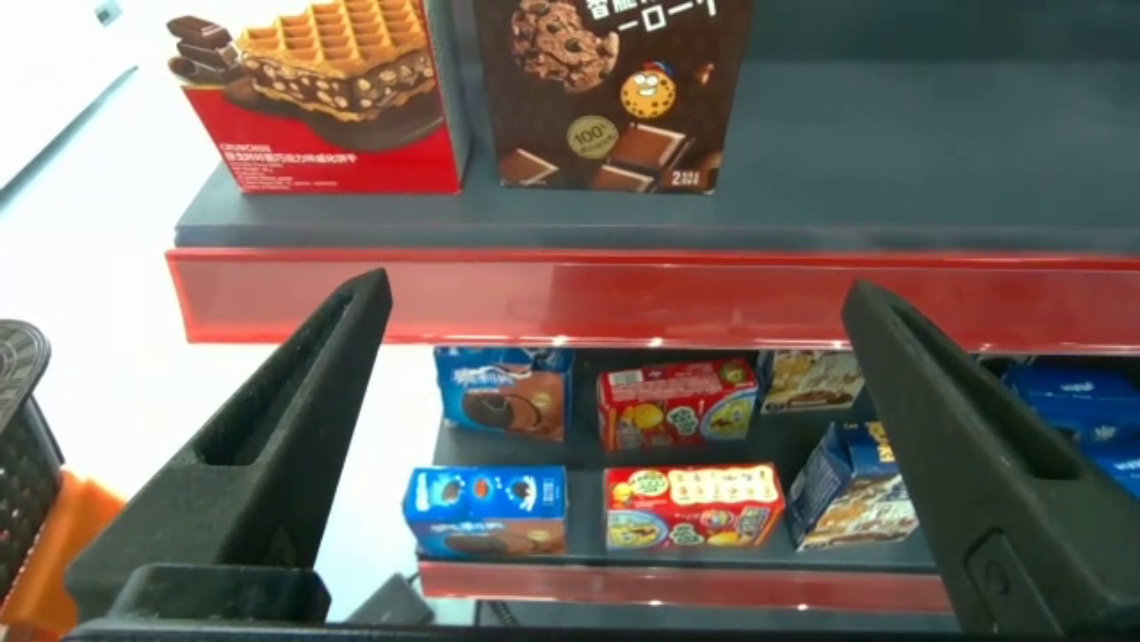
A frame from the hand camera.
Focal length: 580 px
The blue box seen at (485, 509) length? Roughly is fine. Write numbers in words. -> one hundred thirty-one millimetres
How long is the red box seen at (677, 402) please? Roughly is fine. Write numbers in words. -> one hundred forty-five millimetres
